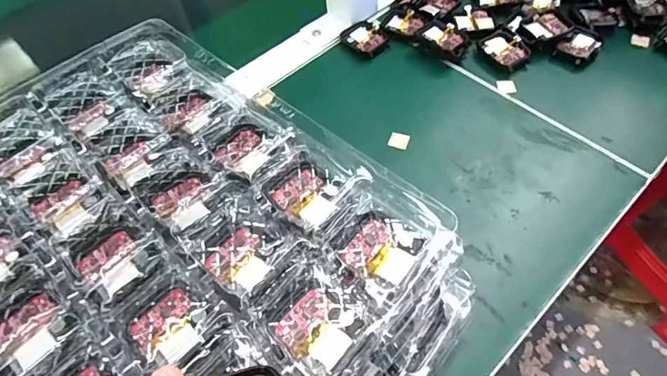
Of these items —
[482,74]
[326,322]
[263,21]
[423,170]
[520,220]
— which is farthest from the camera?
[263,21]

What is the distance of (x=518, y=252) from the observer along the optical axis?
1.007ft

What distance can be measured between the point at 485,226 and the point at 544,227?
4.1cm

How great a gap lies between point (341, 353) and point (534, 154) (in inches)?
9.56

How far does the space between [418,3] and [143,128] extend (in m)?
0.32

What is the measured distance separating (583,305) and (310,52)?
923mm

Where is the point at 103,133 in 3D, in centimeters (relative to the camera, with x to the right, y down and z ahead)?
(-14.8, -3.5, 27.9)

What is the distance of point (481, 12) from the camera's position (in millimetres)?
447

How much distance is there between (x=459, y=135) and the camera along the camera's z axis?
37.3 cm

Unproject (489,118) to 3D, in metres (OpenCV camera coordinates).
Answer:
(0.135, -0.060, 0.378)

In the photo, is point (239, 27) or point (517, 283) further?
point (239, 27)

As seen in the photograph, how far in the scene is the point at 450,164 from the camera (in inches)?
14.09

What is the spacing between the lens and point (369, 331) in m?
0.21

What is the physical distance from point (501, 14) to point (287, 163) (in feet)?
1.05

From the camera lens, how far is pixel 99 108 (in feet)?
0.98

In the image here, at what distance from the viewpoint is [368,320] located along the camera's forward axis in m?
0.21

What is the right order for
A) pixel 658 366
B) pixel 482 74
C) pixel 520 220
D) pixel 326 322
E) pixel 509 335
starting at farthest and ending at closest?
pixel 658 366 > pixel 482 74 > pixel 520 220 > pixel 509 335 > pixel 326 322

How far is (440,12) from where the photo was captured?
45.1cm

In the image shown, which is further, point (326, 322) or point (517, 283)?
point (517, 283)

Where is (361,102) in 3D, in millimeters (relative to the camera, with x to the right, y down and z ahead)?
(26, -78, 397)

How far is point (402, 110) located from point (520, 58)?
0.409 ft

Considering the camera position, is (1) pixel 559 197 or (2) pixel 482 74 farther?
(2) pixel 482 74

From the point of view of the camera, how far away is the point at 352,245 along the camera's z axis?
0.23 metres
